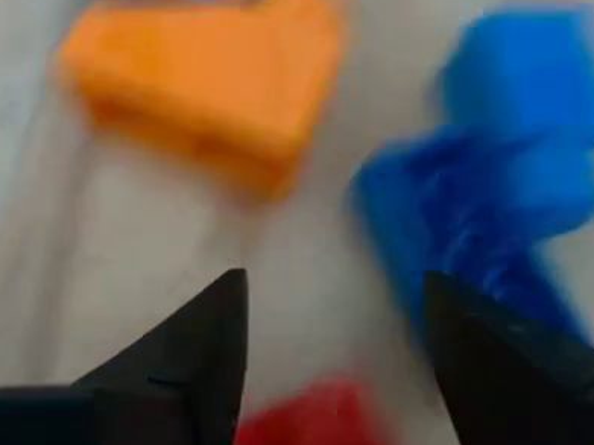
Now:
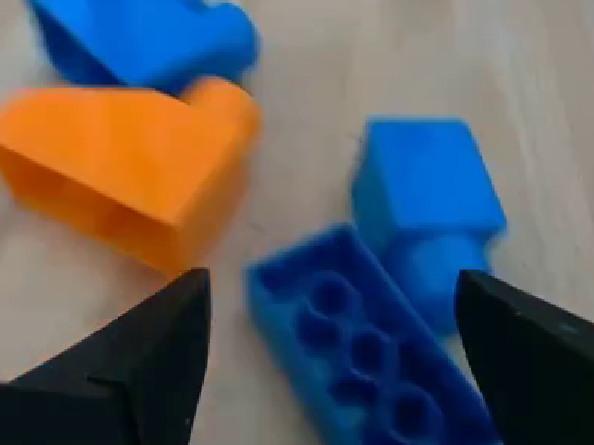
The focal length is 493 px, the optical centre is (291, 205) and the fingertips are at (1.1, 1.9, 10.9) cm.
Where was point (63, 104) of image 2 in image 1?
[141, 29]
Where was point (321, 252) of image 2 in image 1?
[423, 159]
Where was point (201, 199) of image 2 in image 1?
[304, 128]
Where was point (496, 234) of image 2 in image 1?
out of view
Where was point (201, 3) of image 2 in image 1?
out of view
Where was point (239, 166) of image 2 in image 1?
[333, 80]
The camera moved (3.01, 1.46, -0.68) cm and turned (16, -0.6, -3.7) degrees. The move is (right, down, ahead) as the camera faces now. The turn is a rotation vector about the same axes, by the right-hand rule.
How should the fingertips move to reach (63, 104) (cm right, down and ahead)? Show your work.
Match in image 1: (141, 29)
Lens distortion: small
With the camera's turn undone = (141, 29) rotated by (-16, 0.6, 3.7) degrees = (162, 165)
Parallax in x = 162 - 63 = 99 px
Pixels from centre = 162 - 291 = -129 px
Depth = (focal length · move right - pixels from centre · move ahead) / parallax = (493 · 3.01 - (-129) · (-0.68)) / 99 = (1483.93 - 87.72) / 99 = 1396.21 / 99 = 14.1 cm
Right of the camera = (x - centre x) · depth / focal length = (63 - 291) · 14.1 / 493 = -6.5 cm
Down from the camera = (y - centre y) · depth / focal length = (104 - 205) · 14.1 / 493 = -2.9 cm
From the fingertips = (right, down, depth) - fingertips = (-6.5, -2.9, 14.1) - (1.1, 1.9, 10.9) = (-7.6, -4.8, 3.2) cm
If I closed now, would that point be between the fingertips? no
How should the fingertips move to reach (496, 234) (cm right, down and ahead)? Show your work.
Match in image 1: out of view, so can't triangulate
Estimated depth ≈ 12.8 cm
Right of the camera = (x - centre x) · depth / focal length = (496 - 291) · 12.8 / 493 = 5.3 cm
Down from the camera = (y - centre y) · depth / focal length = (234 - 205) · 12.8 / 493 = 0.8 cm
From the fingertips = (right, down, depth) - fingertips = (5.3, 0.8, 12.8) - (1.1, 1.9, 10.9) = (4.2, -1.1, 1.9) cm
If I closed now, would that point be between the fingertips? no
